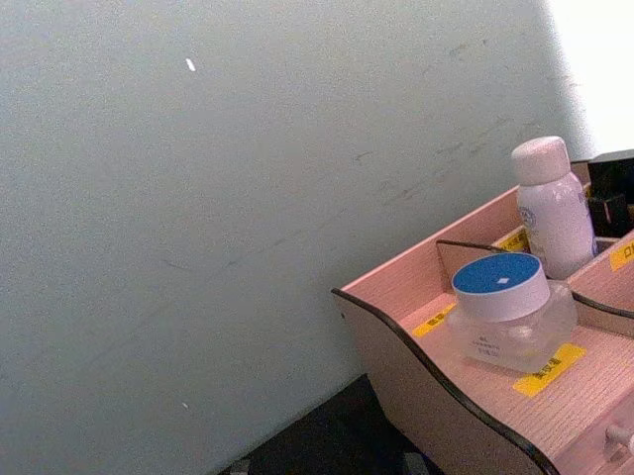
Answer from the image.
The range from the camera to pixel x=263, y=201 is 41 centimeters.
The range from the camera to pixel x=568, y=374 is 27 centimeters.
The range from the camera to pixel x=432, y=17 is 45 centimeters.
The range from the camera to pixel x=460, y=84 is 48 centimeters.
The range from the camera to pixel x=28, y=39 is 32 centimeters.
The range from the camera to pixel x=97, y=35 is 34 centimeters.
